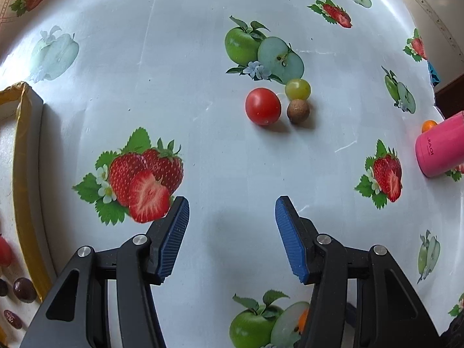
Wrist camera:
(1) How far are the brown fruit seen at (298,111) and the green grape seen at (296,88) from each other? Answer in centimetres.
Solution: about 2.3 cm
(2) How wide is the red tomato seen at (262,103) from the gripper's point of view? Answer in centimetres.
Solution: about 2.9 cm
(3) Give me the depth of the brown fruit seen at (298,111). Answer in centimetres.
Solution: about 16.5 cm
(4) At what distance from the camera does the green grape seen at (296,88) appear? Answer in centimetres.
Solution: about 17.1 cm
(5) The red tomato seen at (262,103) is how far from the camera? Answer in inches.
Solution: about 6.1 in
